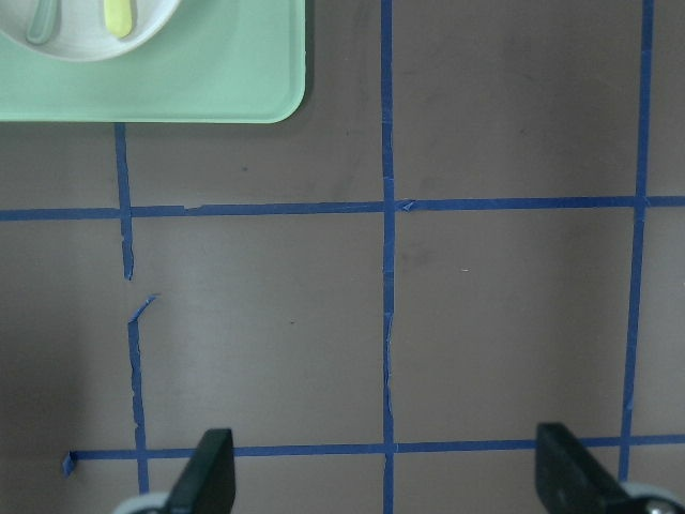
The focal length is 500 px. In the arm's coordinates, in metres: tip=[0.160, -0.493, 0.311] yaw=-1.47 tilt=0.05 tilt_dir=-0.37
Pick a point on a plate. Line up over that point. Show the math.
Plate: pixel (81, 38)
Where the gripper would land: (353, 299)
Error right in the picture ≈ -0.235 m
Error up in the picture ≈ 0.243 m
Picture right, in the arm's axes = (cos(yaw), sin(yaw)) = (cos(-1.47), sin(-1.47)) = (0.101, -0.995)
Picture up, in the arm's axes = (-sin(yaw), cos(yaw)) = (0.995, 0.101)
Move = error right × picture right + error up × picture up = -0.235 × (0.101, -0.995) + 0.243 × (0.995, 0.101) = (0.218, 0.258) m
New position = tip + move = (0.160, -0.493) + (0.218, 0.258) = (0.378, -0.235) m
Length of the move = √(0.218² + 0.258²) = 0.338 m
Lined up to begin with (within 0.02 m)? 0.338 ≥ 0.02, so no
